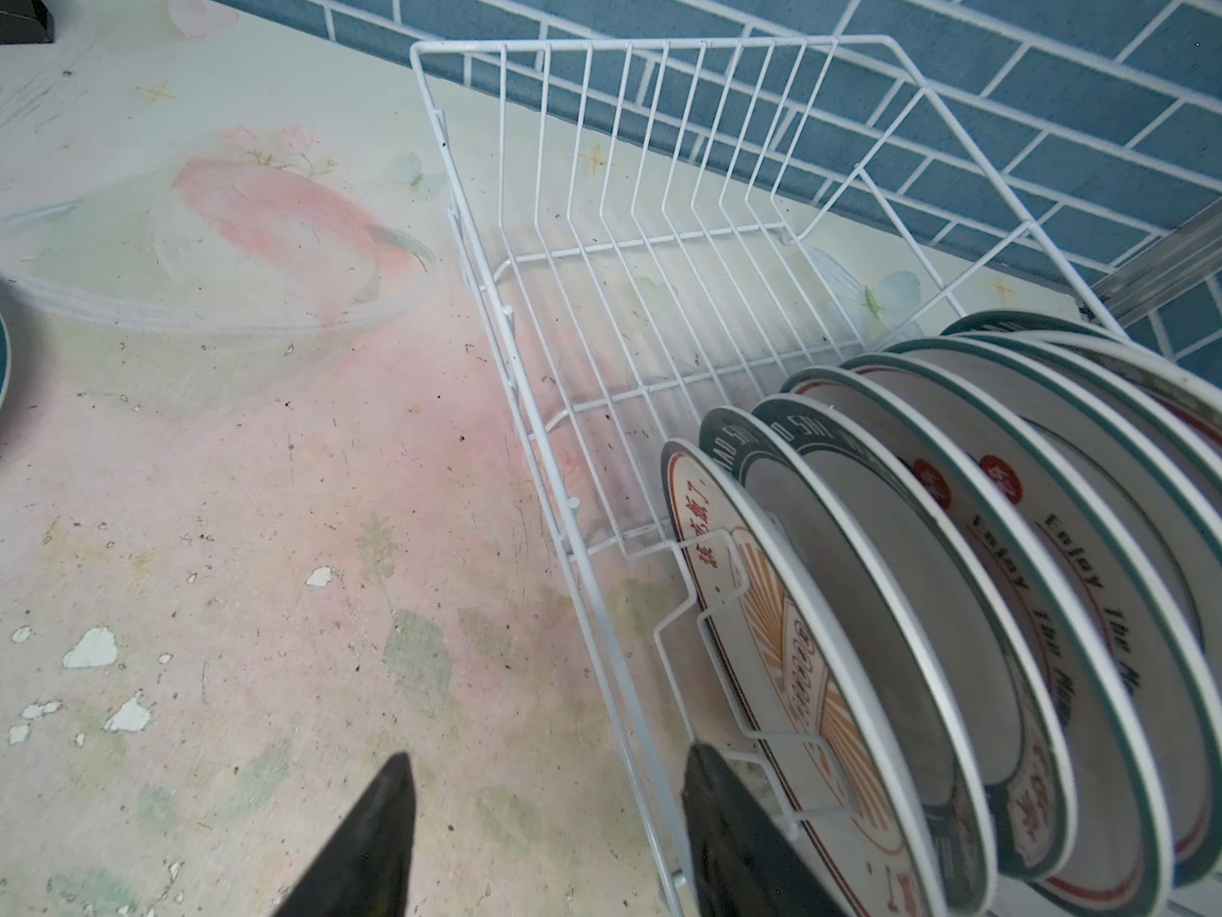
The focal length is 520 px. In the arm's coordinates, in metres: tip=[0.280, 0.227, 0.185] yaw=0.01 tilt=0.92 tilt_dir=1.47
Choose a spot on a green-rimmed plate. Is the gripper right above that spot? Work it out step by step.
Green-rimmed plate: at (1110, 876)
Going straight down, the gripper lands at: (488, 757)
Error right in the picture: about 0.165 m
Error up in the picture: about -0.027 m
Picture right, in the arm's axes = (cos(yaw), sin(yaw)) = (cos(0.01), sin(0.01)) = (1.000, 0.010)
Picture up, in the arm's axes = (-sin(yaw), cos(yaw)) = (-0.010, 1.000)
Move = error right * picture right + error up * picture up = 0.165 * (1.000, 0.010) + (-0.027) * (-0.010, 1.000) = (0.165, -0.025) m
Target = tip + move = (0.280, 0.227) + (0.165, -0.025) = (0.445, 0.202) m
Distance to move = sqrt(0.165^2 + (-0.025)^2) = 0.167 m
Lined up (within 0.02 m)? 0.167 >= 0.02, so no
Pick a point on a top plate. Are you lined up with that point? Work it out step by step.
Top plate: at (805, 418)
Going straight down, the gripper lands at: (488, 757)
Error right in the picture: about 0.105 m
Error up in the picture: about 0.107 m
Picture right, in the arm's axes = (cos(yaw), sin(yaw)) = (cos(0.01), sin(0.01)) = (1.000, 0.010)
Picture up, in the arm's axes = (-sin(yaw), cos(yaw)) = (-0.010, 1.000)
Move = error right * picture right + error up * picture up = 0.105 * (1.000, 0.010) + 0.107 * (-0.010, 1.000) = (0.104, 0.108) m
Target = tip + move = (0.280, 0.227) + (0.104, 0.108) = (0.384, 0.335) m
Distance to move = sqrt(0.104^2 + 0.108^2) = 0.150 m
Lined up (within 0.02 m)? 0.150 >= 0.02, so no
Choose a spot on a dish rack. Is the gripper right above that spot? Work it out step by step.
Dish rack: at (648, 231)
Going straight down, the gripper lands at: (488, 757)
Error right in the picture: about 0.111 m
Error up in the picture: about 0.349 m
Picture right, in the arm's axes = (cos(yaw), sin(yaw)) = (cos(0.01), sin(0.01)) = (1.000, 0.010)
Picture up, in the arm's axes = (-sin(yaw), cos(yaw)) = (-0.010, 1.000)
Move = error right * picture right + error up * picture up = 0.111 * (1.000, 0.010) + 0.349 * (-0.010, 1.000) = (0.108, 0.350) m
Target = tip + move = (0.280, 0.227) + (0.108, 0.350) = (0.388, 0.577) m
Distance to move = sqrt(0.108^2 + 0.350^2) = 0.366 m
Lined up (within 0.02 m)? 0.366 >= 0.02, so no
